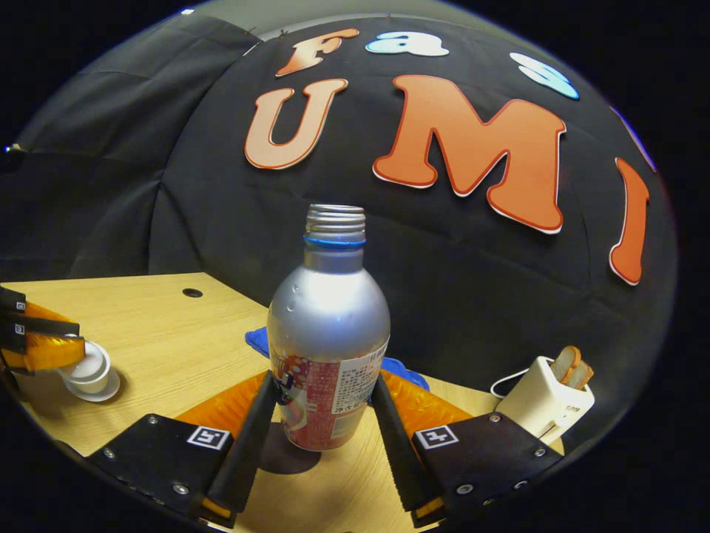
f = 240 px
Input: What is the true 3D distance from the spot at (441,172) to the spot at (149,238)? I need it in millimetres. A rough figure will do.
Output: Best guess: 1063 millimeters.
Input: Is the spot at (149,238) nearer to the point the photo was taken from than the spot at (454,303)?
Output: No
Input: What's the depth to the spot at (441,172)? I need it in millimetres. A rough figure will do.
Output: That's 362 millimeters.
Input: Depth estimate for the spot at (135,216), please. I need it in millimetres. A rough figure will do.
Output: Roughly 609 millimeters from the viewpoint.
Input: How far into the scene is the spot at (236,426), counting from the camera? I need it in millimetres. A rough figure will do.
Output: I'd estimate 73 millimeters.
